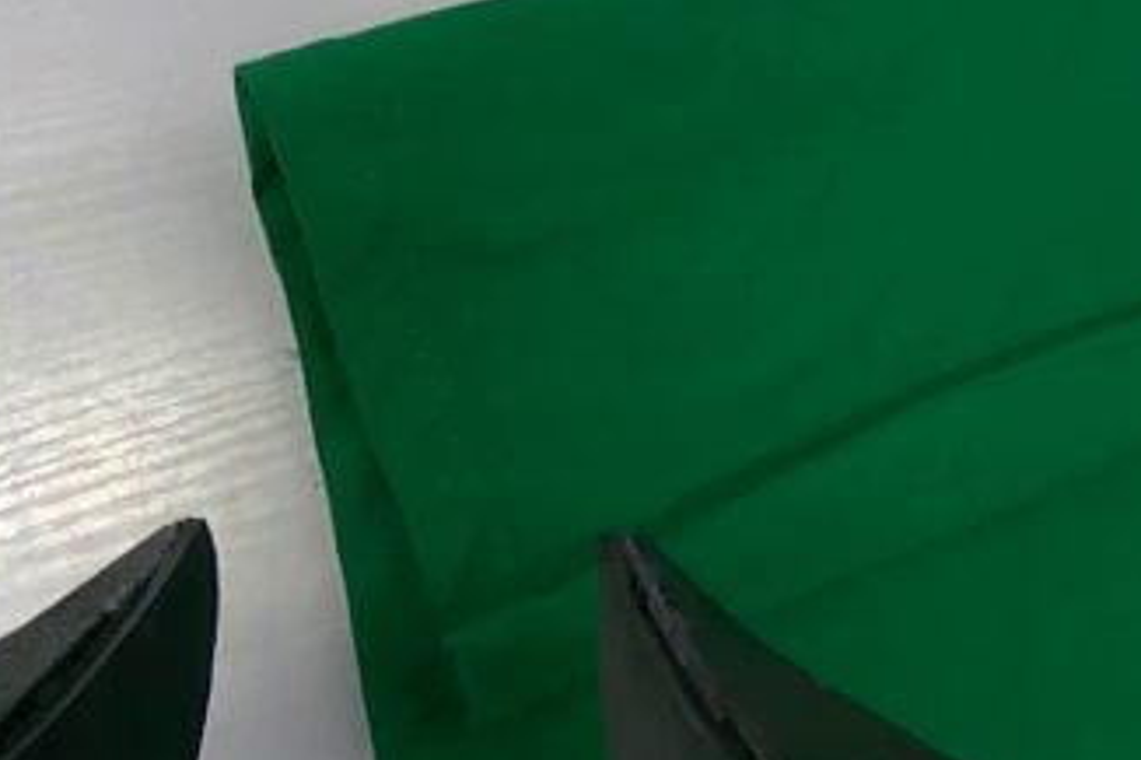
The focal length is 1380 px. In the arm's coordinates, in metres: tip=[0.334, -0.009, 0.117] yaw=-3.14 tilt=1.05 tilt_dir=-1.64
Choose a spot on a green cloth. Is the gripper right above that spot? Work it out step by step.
Green cloth: pixel (1037, 260)
Where the gripper would land: (351, 585)
Gap right in the image ≈ 0.138 m
Gap up in the image ≈ 0.068 m
Image right, in the arm's axes = (cos(yaw), sin(yaw)) = (cos(-3.14), sin(-3.14)) = (-1.000, -0.002)
Image up, in the arm's axes = (-sin(yaw), cos(yaw)) = (0.002, -1.000)
Move = gap right × image right + gap up × image up = 0.138 × (-1.000, -0.002) + 0.068 × (0.002, -1.000) = (-0.138, -0.068) m
Target = tip + move = (0.334, -0.009) + (-0.138, -0.068) = (0.196, -0.077) m
Length of the move = √((-0.138)² + (-0.068)²) = 0.154 m
Lined up (within 0.02 m)? 0.154 ≥ 0.02, so no
